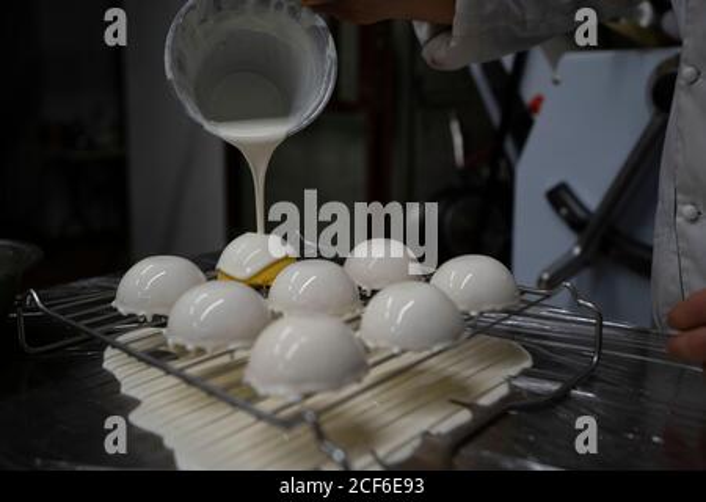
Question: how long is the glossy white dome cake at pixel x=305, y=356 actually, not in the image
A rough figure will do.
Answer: Roughly 3 in

